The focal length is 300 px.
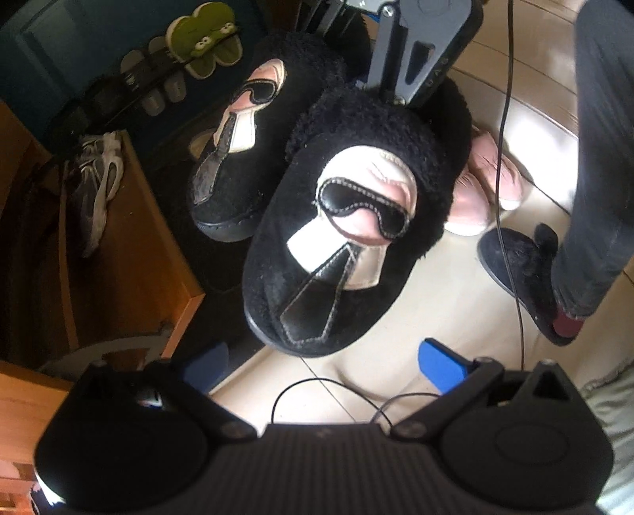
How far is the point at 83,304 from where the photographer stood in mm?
444

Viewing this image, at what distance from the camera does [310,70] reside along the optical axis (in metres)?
0.15

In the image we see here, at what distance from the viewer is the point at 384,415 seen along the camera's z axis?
1.330 ft

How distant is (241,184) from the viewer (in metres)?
0.17

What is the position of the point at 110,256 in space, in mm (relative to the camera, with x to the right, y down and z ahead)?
(-382, -29, 424)

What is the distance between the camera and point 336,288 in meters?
0.16

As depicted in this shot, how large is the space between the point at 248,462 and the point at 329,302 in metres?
0.12

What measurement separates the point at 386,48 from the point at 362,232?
102 mm

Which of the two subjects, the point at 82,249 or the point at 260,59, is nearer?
the point at 260,59

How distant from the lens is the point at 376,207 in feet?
0.47

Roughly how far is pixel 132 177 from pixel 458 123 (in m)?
0.50

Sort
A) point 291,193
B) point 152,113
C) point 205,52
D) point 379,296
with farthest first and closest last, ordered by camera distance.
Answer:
point 152,113, point 205,52, point 379,296, point 291,193

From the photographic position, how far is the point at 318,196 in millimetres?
145

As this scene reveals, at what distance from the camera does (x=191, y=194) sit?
18.6 cm

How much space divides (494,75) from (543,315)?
19.10 inches

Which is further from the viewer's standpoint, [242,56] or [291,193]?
[242,56]

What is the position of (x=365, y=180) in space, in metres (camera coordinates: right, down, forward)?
(0.020, -0.045, 0.140)

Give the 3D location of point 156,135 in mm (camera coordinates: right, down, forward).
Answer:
(-584, -475, 822)

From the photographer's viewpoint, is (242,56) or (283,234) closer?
(283,234)

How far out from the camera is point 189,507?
0.03 meters

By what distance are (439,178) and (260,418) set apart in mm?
445

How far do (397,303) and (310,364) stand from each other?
0.568 feet

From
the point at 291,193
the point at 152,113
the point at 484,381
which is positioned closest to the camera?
the point at 484,381
